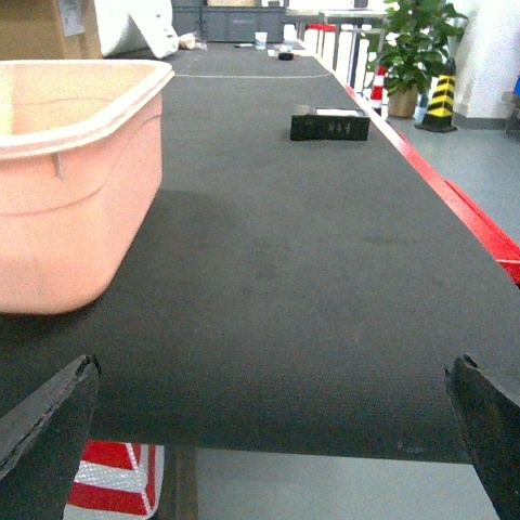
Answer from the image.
How far ahead of the fingertips is the box, measured along the gripper's pointing direction? I need it in m.

0.165 m

How far do I shift left or right to line up with the box? I need it in m.

left by 0.142 m

